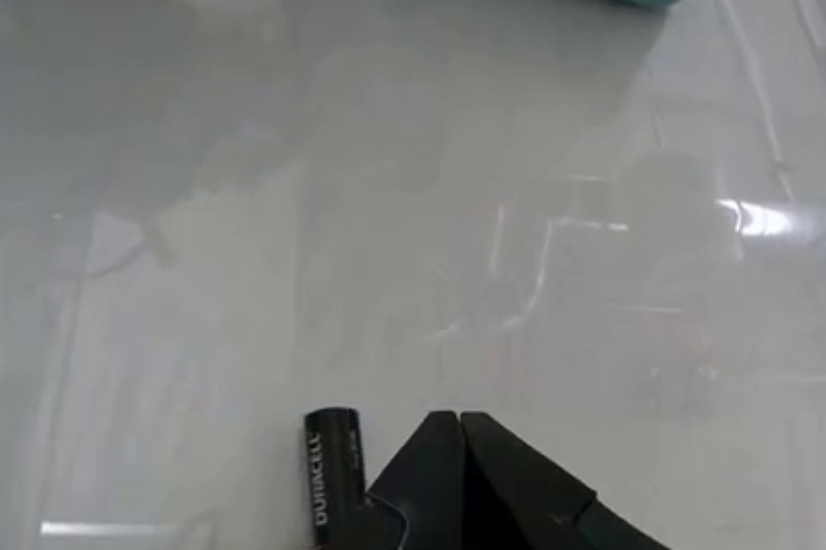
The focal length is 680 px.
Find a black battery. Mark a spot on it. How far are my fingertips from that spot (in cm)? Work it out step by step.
Where the fingertips would meet: at (453, 440), depth ≈ 10.9 cm
Black battery: at (331, 476), depth ≈ 15.9 cm
Forward = object depth - fingertip depth = 15.9 - 10.9 = 5.0 cm
Right of the fingertips ≈ -2.4 cm
Down from the fingertips ≈ 1.7 cm
Distance = √(forward² + right² + down²) = √(5.0² + (-2.4)² + 1.7²) = 5.8 cm
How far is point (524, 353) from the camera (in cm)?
20.2
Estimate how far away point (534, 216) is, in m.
0.225
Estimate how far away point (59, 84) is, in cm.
20.0
